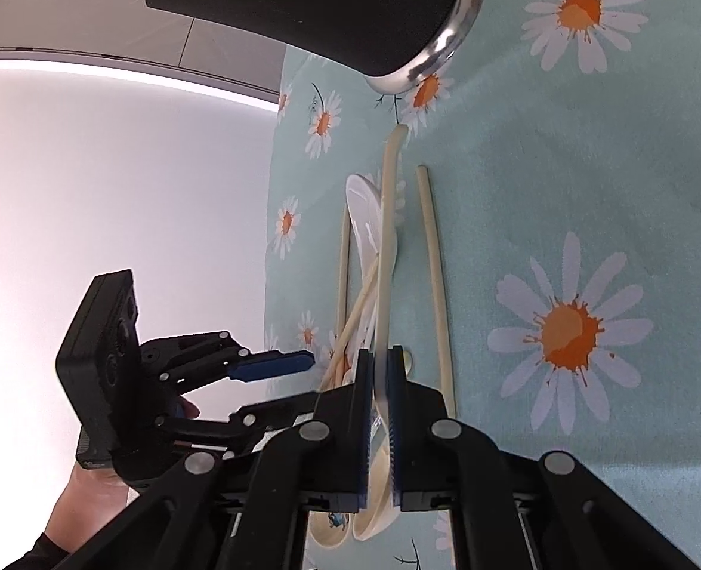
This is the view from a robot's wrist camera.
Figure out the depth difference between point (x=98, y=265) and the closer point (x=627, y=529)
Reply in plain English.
From the camera, point (x=98, y=265) is more distant than point (x=627, y=529) by 112.1 cm.

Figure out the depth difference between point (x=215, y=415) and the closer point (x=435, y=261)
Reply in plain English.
From the camera, point (x=215, y=415) is more distant than point (x=435, y=261) by 104.9 cm.

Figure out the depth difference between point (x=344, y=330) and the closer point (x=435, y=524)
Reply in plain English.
From the camera, point (x=344, y=330) is more distant than point (x=435, y=524) by 7.9 cm.

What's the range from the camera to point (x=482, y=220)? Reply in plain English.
The distance from the camera to point (x=482, y=220) comes out to 14.7 cm.

